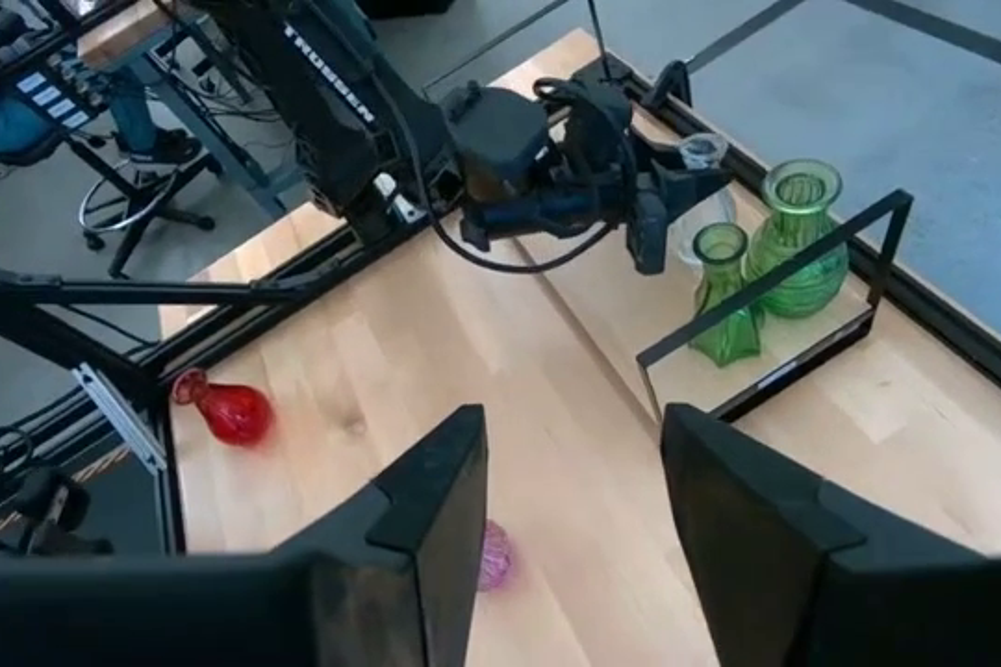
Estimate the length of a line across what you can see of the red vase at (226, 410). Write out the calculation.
Actual size ≈ 10.5 cm
Opposite edges: (173, 391), (269, 426)
Size in the image = sqrt((269 - 173)^2 + (426 - 391)^2) = 102 px
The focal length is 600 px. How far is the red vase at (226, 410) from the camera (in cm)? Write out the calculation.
Depth = focal length * actual size / size in the image = 600 * 10.5 / 102 = 61.8 cm
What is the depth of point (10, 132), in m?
1.89
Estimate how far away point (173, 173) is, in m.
2.52
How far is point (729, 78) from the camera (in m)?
2.00
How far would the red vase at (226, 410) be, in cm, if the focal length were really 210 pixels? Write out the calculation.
Depth = focal length * actual size / size in the image = 210 * 10.5 / 102 = 21.6 cm
